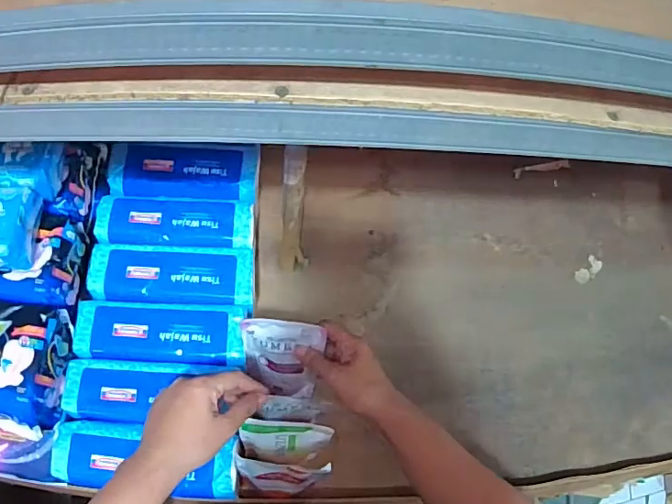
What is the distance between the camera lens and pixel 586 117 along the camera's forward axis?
32.1cm

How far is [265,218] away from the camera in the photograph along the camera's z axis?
0.781 m

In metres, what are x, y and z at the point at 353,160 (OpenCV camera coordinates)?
(0.027, -0.134, 0.818)

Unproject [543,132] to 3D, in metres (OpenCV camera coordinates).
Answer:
(0.130, -0.071, 0.327)

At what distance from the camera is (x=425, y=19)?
9.86 inches

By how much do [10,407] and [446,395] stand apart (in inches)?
19.97

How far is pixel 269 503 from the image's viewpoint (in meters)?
0.547

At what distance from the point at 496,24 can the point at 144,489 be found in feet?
1.296

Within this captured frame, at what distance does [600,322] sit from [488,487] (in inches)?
16.73

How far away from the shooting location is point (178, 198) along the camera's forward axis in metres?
0.654

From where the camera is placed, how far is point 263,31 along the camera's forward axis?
24.8 cm

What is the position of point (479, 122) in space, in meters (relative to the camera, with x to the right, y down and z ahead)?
(0.086, -0.074, 0.317)

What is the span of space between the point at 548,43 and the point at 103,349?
510 mm

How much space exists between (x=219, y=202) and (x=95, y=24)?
16.83 inches

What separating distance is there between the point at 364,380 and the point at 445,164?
1.372 feet

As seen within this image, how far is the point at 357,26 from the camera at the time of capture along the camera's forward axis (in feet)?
0.820

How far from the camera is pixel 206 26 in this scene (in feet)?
0.793

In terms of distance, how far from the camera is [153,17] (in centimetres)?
23.6
